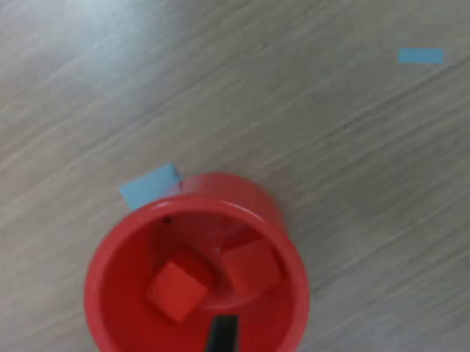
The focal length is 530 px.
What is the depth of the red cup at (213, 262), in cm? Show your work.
Actual span ≈ 8.8 cm
Endpoints: (90, 262), (301, 262)
Span in the image = 301 - 90 = 211 px
Distance = focal length * actual span / span in the image = 530 * 8.8 / 211 = 22.1 cm
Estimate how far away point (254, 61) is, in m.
0.282
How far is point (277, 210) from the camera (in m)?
0.285
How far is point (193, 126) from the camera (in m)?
0.289
